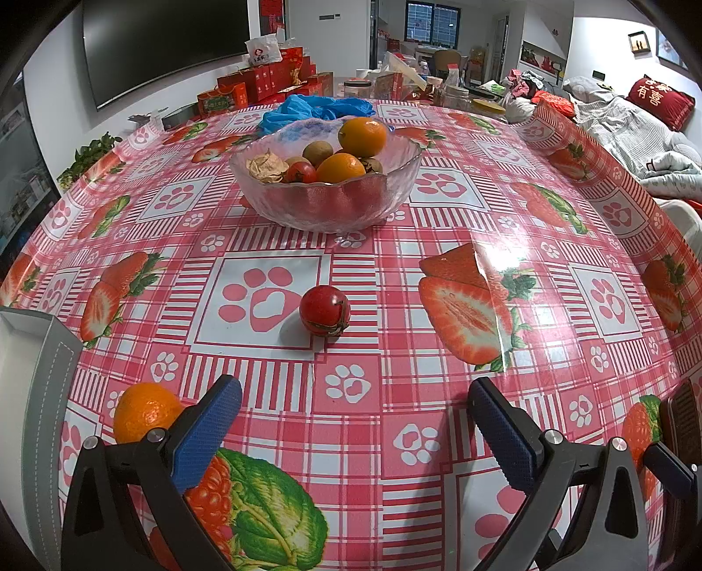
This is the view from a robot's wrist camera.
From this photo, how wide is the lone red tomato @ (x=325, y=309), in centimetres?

2.3 centimetres

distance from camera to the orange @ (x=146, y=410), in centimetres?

7.6 centimetres

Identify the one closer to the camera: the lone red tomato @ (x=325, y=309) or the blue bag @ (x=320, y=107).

the lone red tomato

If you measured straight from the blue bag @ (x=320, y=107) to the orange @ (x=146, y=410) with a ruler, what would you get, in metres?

0.391 metres

